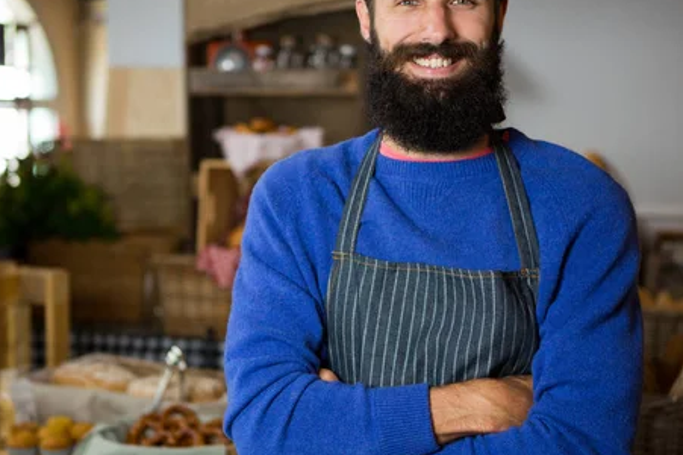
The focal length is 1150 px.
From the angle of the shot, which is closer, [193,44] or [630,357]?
[630,357]

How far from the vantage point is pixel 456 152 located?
5.90ft

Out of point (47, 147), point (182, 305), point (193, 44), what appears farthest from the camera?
point (47, 147)

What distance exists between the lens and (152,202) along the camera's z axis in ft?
22.7

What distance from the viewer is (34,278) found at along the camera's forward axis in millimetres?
3396

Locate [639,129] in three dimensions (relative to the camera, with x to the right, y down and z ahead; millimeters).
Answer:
(1632, -535, 6369)

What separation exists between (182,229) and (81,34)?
4038 mm

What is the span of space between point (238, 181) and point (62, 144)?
2.63 metres

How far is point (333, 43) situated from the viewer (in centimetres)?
658

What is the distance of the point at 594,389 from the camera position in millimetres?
1645

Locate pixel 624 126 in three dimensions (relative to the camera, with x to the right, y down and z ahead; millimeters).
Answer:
(1550, -552, 6366)

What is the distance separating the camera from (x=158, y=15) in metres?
4.77

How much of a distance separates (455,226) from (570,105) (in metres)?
4.63

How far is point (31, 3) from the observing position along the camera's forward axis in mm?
9581

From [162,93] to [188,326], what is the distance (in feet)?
12.5

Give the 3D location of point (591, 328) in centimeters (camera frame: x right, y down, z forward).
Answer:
(36, 14, 167)

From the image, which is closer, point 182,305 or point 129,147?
point 182,305

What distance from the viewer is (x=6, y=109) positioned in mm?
9525

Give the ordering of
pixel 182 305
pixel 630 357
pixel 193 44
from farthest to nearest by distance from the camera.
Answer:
pixel 193 44, pixel 182 305, pixel 630 357

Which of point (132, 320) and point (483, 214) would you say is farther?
point (132, 320)

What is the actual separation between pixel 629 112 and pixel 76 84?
5.55m

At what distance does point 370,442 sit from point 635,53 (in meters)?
5.02

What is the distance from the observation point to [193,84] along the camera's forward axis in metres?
6.42
